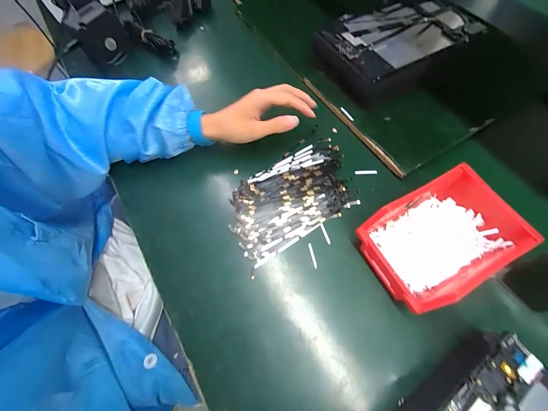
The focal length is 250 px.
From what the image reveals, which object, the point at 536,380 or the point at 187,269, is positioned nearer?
the point at 536,380

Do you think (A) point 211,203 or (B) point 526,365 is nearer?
(B) point 526,365

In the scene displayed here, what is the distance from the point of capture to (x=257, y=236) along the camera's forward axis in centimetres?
33.5

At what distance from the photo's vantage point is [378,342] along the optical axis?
29.1 cm

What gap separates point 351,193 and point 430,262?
5.05 inches

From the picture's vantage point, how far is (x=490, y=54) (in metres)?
0.436

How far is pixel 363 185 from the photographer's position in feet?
1.202

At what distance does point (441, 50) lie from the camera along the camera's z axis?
1.285 feet

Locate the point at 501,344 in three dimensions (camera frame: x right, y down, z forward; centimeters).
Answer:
(20.5, 12.6, 23.0)

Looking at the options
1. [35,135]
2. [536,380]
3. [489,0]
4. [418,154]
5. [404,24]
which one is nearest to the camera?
[536,380]

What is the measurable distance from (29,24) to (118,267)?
58.48 inches

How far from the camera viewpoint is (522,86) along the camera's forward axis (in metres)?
0.474

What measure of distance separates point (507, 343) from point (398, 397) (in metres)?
0.114

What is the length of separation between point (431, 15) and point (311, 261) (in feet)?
1.505

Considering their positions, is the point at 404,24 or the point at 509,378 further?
the point at 404,24

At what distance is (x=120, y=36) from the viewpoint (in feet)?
1.532

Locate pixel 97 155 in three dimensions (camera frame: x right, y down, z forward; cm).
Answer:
(-24.1, -6.8, 34.7)

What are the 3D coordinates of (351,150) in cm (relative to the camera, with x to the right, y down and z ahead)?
(11.8, -8.4, 38.8)

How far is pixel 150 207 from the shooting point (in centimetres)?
36.0

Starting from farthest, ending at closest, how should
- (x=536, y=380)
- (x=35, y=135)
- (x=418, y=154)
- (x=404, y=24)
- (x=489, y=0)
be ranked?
(x=489, y=0)
(x=404, y=24)
(x=418, y=154)
(x=35, y=135)
(x=536, y=380)

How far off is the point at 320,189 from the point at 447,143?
0.679 feet

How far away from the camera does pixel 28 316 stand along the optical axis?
0.259m

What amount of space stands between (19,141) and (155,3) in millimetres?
455
